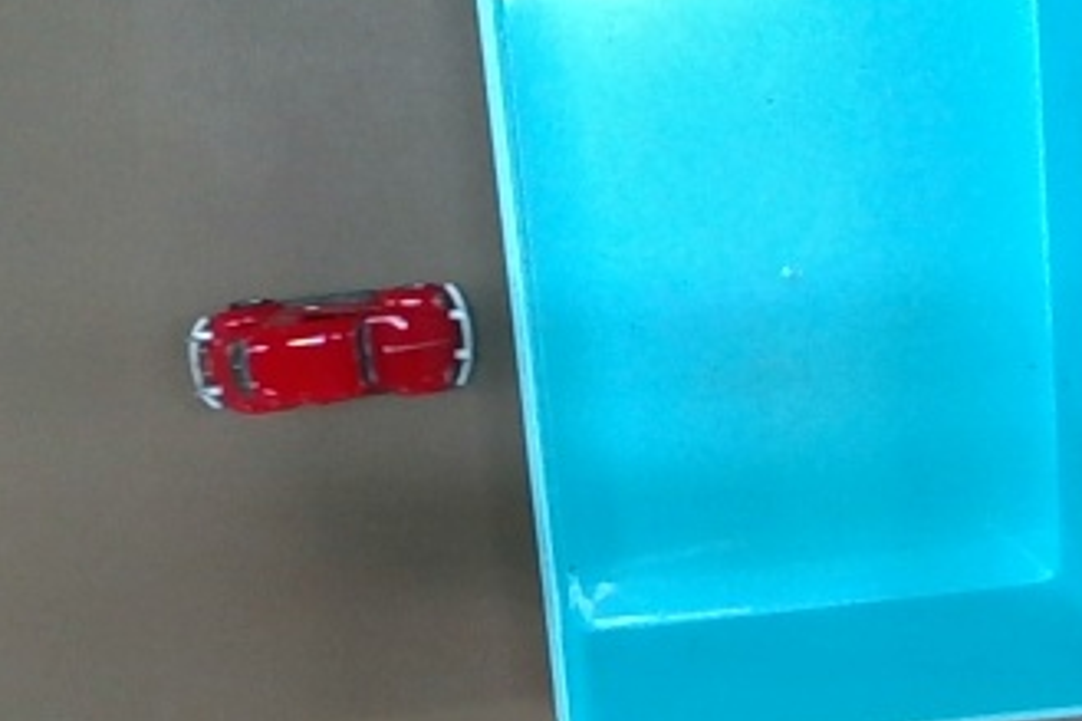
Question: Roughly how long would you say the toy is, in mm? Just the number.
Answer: 116

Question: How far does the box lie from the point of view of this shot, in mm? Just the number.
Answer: 537

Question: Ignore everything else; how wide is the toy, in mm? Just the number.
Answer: 41

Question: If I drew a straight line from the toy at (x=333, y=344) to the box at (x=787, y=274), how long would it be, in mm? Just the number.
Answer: 193

